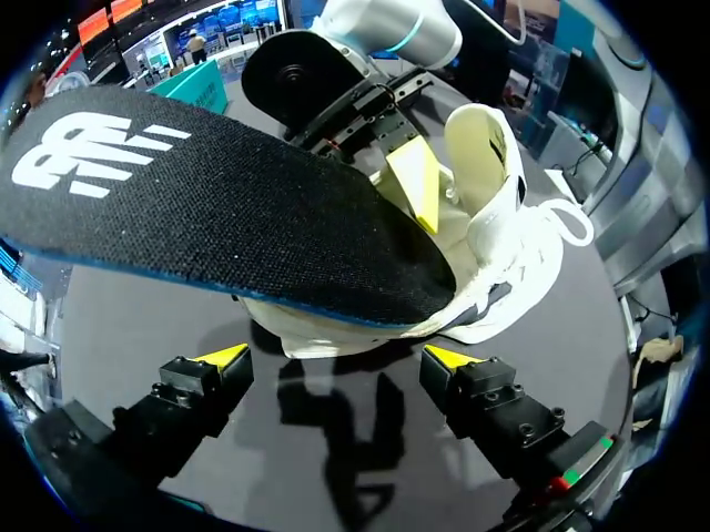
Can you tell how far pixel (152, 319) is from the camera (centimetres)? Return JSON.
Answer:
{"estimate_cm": 19.0}
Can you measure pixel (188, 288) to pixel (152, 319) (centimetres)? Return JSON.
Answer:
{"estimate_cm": 6.3}
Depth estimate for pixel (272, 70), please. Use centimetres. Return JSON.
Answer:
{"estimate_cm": 10.1}
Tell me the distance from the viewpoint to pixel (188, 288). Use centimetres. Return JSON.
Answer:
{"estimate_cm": 20.7}
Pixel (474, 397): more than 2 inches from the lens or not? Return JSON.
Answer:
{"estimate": true}
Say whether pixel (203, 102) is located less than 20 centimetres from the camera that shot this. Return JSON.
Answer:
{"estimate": false}
